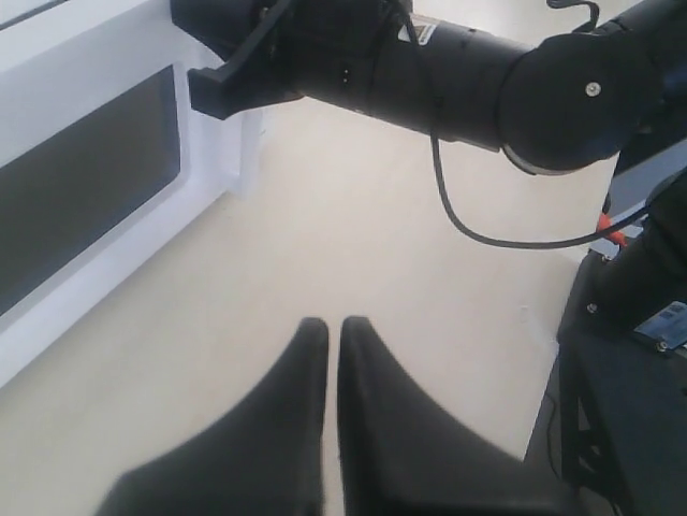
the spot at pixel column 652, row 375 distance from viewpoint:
53.5 cm
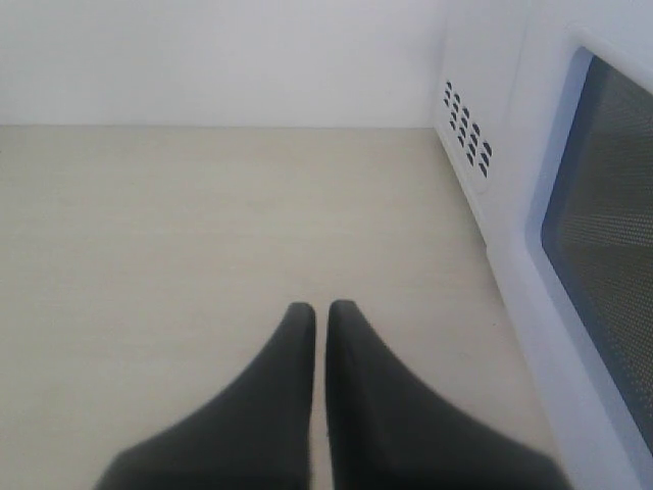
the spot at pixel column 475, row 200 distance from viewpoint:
45.3 cm
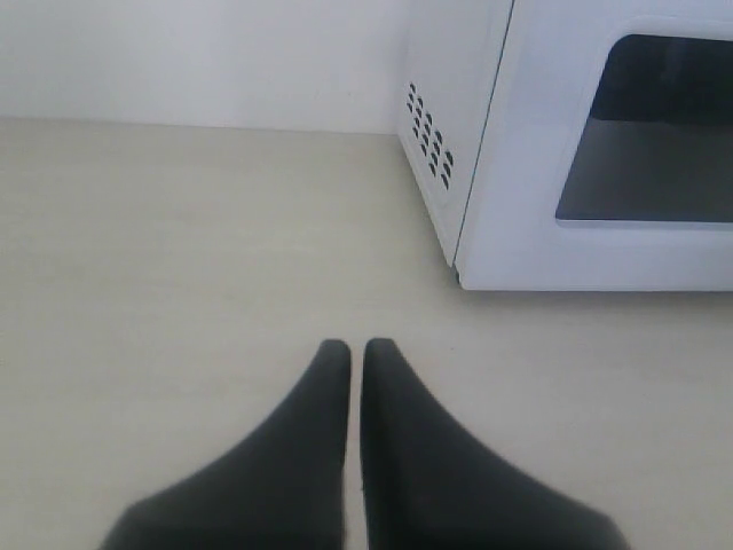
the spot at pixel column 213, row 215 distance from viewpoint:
49.8 cm
